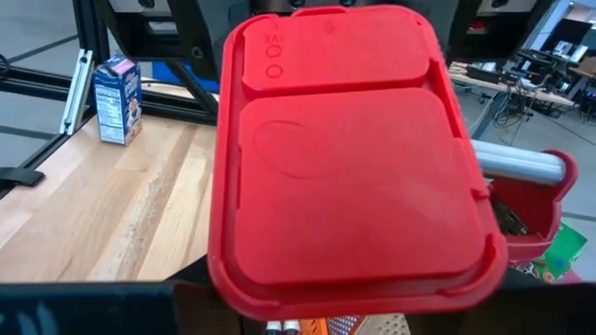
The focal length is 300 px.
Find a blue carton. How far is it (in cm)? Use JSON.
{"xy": [116, 80], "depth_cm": 43.4}
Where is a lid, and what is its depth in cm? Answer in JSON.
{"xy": [355, 233], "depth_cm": 5.0}
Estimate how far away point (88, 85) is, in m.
0.525
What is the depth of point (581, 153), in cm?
349.2
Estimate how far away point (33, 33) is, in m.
2.674
